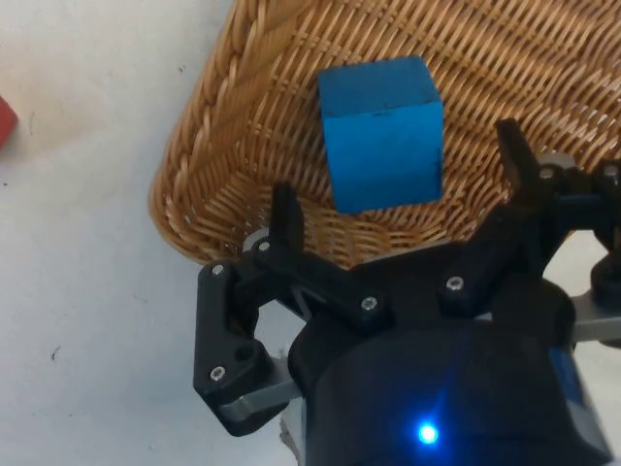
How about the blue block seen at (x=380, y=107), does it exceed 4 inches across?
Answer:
nope
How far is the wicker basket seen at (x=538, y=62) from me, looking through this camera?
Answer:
11.6 inches
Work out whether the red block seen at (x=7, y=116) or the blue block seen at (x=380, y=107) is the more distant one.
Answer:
the red block
